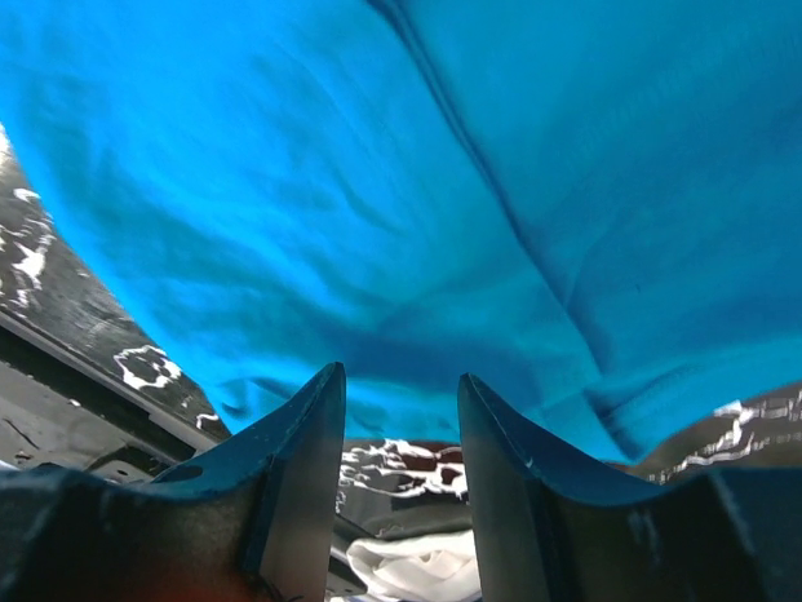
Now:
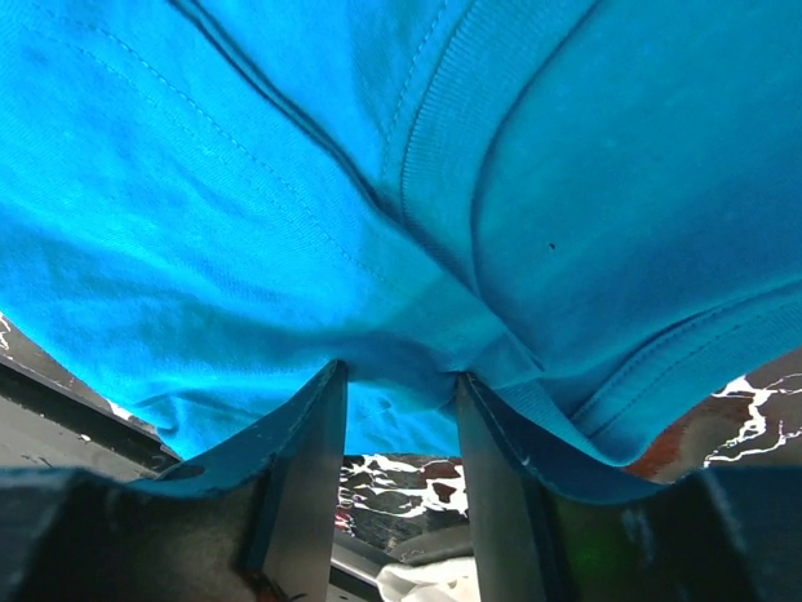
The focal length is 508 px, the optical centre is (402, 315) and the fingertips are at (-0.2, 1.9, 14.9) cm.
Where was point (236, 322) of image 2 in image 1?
[331, 322]
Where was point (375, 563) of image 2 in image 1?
[344, 538]
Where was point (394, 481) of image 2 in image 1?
[405, 463]
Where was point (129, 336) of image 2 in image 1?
[227, 322]
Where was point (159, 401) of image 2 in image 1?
[237, 384]
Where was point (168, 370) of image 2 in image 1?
[260, 359]
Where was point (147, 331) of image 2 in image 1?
[245, 319]
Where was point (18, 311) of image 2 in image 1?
[122, 283]
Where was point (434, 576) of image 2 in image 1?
[408, 550]
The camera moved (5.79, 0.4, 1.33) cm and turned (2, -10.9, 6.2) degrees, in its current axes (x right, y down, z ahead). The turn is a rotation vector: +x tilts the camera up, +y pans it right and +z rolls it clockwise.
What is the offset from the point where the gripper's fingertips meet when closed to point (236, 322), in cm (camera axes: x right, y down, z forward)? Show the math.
Match in image 1: (331, 322)
Lens distortion: small
Without the rotation = (331, 322) rotated by (-2, 10.9, -6.2) degrees = (430, 342)
Shift in x = 430 - 236 = 194 px
Pixels from centre = 430 - 402 = 28 px
Depth = (focal length × move right - pixels from centre × move ahead) / shift = (508 × 5.79 - 28 × 1.33) / 194 = (2941.32 - 37.24) / 194 = 2904.08 / 194 = 15.0 cm
Right of the camera = (x - centre x) × depth / focal length = (236 - 402) × 15.0 / 508 = -4.9 cm
Down from the camera = (y - centre y) × depth / focal length = (322 - 315) × 15.0 / 508 = 0.2 cm
Offset = (right, down, depth) - fingertips = (-4.9, 0.2, 15.0) - (-0.2, 1.9, 14.9) = (-4.7, -1.7, 0.1) cm
Would the fingertips close on that exact spot? maybe
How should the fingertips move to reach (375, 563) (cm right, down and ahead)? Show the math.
Match in image 1: (344, 538)
Lens distortion: small
Without the rotation = (344, 538) rotated by (-2, 10.9, -6.2) degrees = (466, 560)
Shift in x = 466 - 375 = 91 px
Pixels from centre = 466 - 402 = 64 px
Depth = (focal length × move right - pixels from centre × move ahead) / shift = (508 × 5.79 - 64 × 1.33) / 91 = (2941.32 - 85.12) / 91 = 2856.2 / 91 = 31.4 cm
Right of the camera = (x - centre x) × depth / focal length = (375 - 402) × 31.4 / 508 = -1.7 cm
Down from the camera = (y - centre y) × depth / focal length = (563 - 315) × 31.4 / 508 = 15.3 cm
Offset = (right, down, depth) - fingertips = (-1.7, 15.3, 31.4) - (-0.2, 1.9, 14.9) = (-1.5, 13.4, 16.5) cm
Would the fingertips close on that exact spot? no
